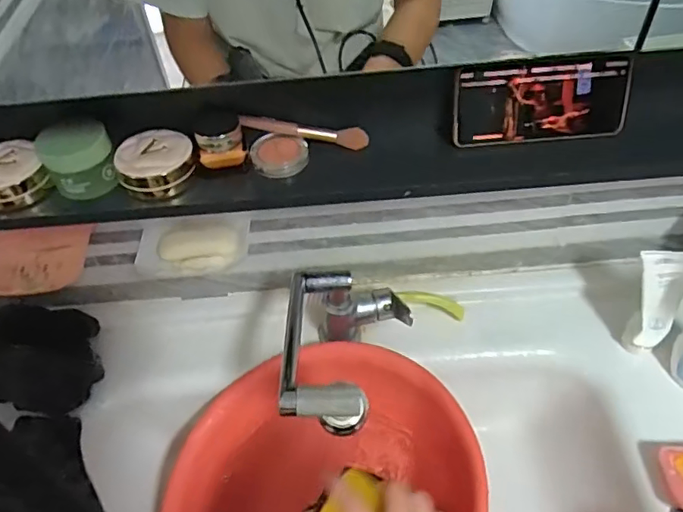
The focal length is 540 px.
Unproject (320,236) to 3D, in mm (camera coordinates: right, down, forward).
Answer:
(-26, -24, 677)

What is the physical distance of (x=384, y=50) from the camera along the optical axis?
85.4 cm

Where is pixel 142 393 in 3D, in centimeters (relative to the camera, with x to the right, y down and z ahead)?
(-27.5, 19.0, 75.1)

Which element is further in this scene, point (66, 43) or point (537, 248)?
point (66, 43)

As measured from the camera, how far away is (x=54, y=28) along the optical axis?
5.234 feet

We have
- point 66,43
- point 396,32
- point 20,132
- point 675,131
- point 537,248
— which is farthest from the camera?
point 66,43

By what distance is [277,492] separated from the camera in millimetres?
718

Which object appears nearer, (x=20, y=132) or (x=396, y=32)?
(x=20, y=132)

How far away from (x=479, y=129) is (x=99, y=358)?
571mm

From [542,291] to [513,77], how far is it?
0.360 m

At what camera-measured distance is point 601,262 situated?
790mm

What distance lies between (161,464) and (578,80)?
2.288ft

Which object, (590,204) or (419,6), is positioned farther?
(419,6)

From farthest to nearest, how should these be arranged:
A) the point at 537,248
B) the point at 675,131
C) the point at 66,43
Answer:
the point at 66,43 → the point at 537,248 → the point at 675,131

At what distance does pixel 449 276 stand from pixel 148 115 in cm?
45.6

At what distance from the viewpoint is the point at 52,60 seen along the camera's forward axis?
1589 mm

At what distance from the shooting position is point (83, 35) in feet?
6.032

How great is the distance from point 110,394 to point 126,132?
378mm

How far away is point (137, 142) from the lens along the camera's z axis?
0.527m

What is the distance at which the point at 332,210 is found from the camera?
0.668 meters

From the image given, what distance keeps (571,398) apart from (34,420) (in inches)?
27.28

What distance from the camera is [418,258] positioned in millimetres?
741

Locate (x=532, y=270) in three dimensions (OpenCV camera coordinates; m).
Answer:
(0.271, 0.020, 0.772)
